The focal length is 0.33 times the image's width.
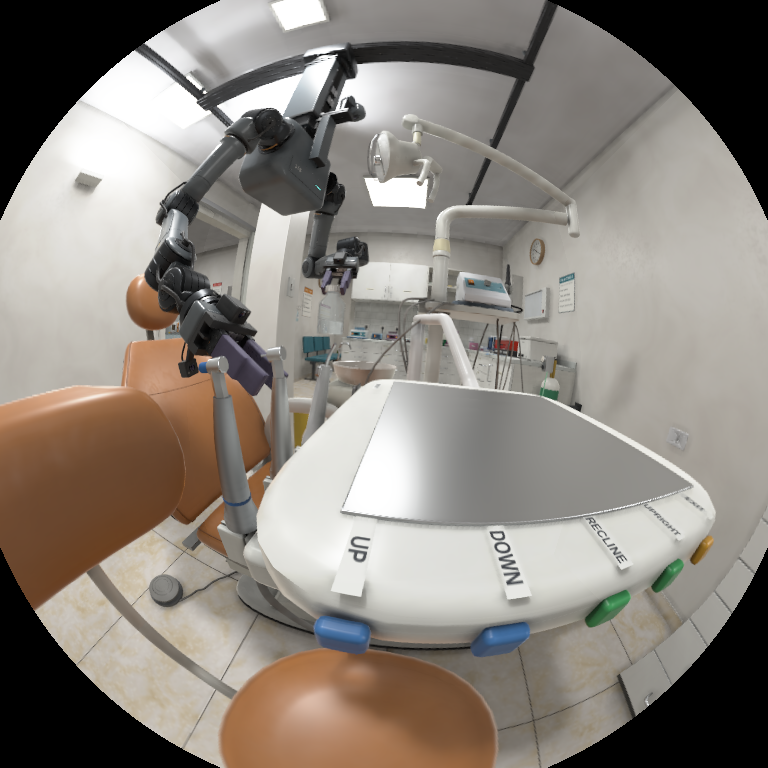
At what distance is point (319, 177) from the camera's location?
64.8cm

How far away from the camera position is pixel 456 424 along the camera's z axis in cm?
18.9

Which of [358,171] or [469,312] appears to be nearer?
[469,312]

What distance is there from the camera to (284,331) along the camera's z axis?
1.387 meters

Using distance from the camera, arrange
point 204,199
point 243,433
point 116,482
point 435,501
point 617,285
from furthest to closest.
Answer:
1. point 204,199
2. point 617,285
3. point 243,433
4. point 116,482
5. point 435,501

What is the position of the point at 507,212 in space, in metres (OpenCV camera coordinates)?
(0.462, -0.642, 0.709)

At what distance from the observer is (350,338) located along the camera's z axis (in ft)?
10.011

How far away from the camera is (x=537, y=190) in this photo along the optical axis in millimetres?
1547

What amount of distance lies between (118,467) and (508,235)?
3.847 meters

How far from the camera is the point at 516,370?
5.185 ft

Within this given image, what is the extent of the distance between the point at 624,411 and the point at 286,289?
2109 millimetres

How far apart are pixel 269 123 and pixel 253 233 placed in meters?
2.668

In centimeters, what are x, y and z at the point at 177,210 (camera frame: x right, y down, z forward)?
(-45.0, -37.8, 32.0)

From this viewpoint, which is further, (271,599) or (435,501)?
(271,599)

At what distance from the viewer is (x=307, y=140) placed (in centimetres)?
51.3

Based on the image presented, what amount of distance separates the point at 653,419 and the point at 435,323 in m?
1.271

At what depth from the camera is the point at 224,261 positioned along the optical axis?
3.629 m

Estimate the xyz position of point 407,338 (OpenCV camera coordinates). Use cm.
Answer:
(31.5, -61.0, 332.3)

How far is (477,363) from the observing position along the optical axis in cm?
249.4

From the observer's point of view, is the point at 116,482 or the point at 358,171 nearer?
the point at 116,482

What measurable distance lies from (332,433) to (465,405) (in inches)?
5.87

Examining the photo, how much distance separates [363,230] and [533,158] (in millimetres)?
2647

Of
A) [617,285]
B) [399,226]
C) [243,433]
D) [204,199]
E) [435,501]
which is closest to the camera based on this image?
[435,501]
